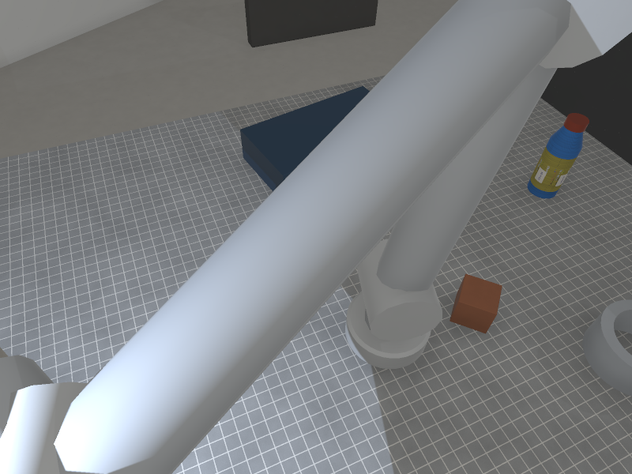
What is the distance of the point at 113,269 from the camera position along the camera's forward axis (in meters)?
0.64

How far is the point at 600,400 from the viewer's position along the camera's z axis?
0.54m

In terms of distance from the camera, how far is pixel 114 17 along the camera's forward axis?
2.53 meters

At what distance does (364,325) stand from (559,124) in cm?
62.5

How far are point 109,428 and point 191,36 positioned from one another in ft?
8.41

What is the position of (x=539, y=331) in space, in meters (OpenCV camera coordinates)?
(0.284, 0.120, 0.595)

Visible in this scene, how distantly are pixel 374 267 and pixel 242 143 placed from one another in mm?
382

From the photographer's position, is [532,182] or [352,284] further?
[532,182]

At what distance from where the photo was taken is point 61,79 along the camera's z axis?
6.992ft

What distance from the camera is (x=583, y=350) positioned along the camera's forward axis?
578 millimetres

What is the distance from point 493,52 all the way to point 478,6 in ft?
0.09

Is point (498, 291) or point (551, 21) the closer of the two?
point (551, 21)

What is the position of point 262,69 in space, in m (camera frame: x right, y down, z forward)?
(-0.255, -0.802, 2.237)

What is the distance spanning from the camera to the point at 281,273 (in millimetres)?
214

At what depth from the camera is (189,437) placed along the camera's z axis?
0.698 feet

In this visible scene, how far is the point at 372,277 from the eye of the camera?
499 mm

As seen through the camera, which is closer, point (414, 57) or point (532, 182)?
point (414, 57)
